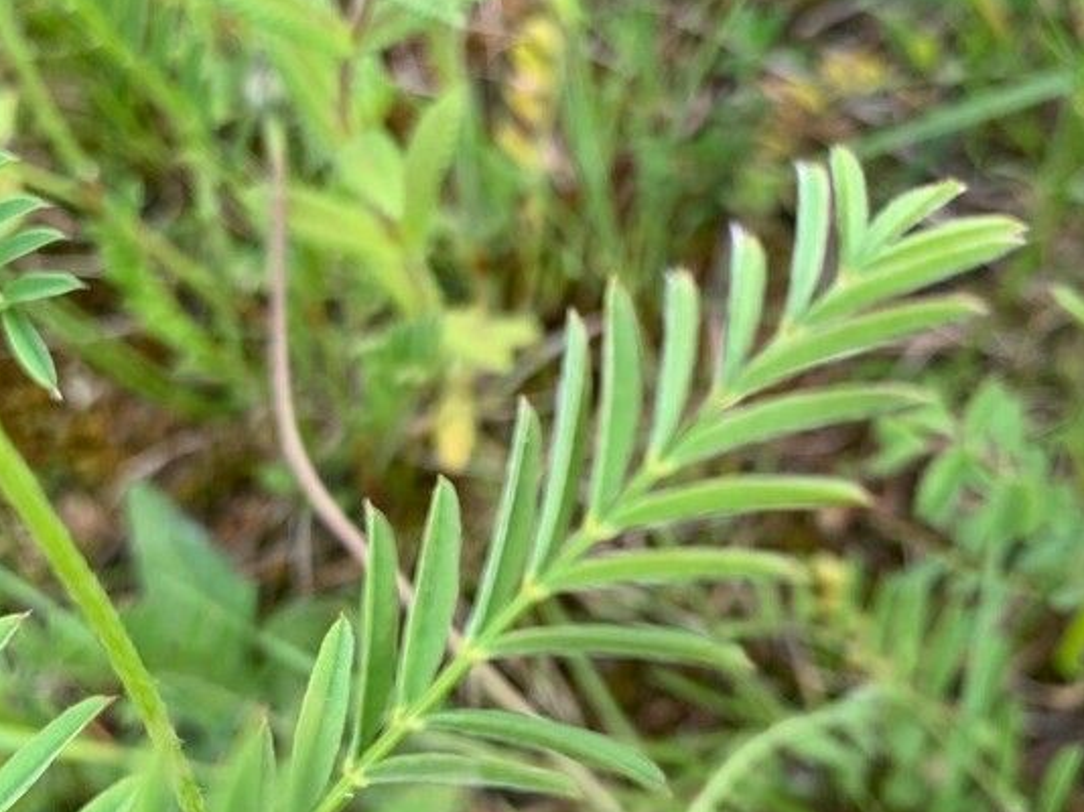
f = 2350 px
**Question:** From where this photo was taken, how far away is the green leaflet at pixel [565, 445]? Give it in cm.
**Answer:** 19.3

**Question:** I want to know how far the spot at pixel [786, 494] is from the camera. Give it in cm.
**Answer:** 19.4

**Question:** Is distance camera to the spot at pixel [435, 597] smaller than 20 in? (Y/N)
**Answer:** Y

